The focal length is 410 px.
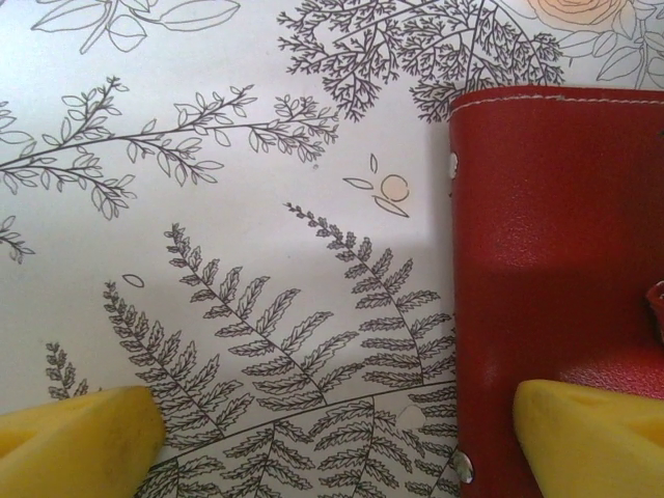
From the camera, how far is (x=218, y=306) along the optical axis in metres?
0.097

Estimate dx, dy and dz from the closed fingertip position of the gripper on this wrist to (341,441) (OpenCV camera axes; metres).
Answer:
(0.000, 0.012, 0.003)

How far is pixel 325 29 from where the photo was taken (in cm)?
10.9

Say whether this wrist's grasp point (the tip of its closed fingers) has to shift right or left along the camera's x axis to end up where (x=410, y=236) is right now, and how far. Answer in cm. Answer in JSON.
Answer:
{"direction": "right", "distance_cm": 1.8}

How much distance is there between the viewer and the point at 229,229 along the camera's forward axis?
9.9 cm

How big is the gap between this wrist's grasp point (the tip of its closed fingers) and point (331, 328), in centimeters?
1.6

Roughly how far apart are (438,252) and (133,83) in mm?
88

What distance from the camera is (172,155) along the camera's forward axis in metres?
0.100

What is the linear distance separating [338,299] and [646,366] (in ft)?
0.243

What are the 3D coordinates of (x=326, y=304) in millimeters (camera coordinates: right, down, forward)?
(-2, 14, 100)

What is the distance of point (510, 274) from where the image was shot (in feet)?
0.299

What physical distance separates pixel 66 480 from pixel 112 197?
6.0cm

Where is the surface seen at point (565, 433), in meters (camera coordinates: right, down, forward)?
(0.046, 0.036, 0.079)

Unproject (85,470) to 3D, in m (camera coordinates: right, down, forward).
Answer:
(-0.043, 0.038, 0.069)

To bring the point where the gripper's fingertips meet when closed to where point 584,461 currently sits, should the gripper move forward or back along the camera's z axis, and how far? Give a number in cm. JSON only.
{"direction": "back", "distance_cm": 2.0}

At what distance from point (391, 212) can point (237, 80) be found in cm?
5.2

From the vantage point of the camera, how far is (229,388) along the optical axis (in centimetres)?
9.5

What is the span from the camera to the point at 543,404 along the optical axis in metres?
0.085

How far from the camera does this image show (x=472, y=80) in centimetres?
11.3

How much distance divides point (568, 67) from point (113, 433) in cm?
14.8

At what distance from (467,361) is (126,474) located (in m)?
0.078

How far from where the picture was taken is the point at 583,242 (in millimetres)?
93
